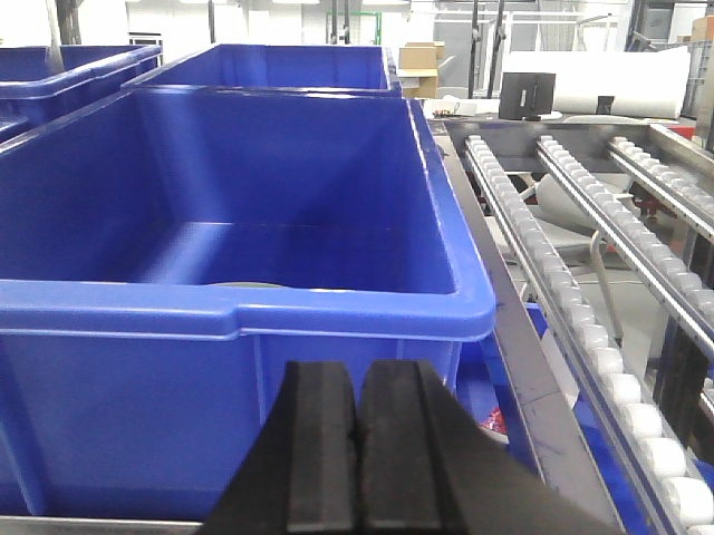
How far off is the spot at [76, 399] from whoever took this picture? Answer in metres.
0.280 m

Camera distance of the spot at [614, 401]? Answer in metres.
0.454 m

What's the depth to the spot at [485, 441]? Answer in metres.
0.086 m

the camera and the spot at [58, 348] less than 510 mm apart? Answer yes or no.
yes

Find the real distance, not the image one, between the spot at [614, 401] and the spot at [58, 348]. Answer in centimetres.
40.7 cm

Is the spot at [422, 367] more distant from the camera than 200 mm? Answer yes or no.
no

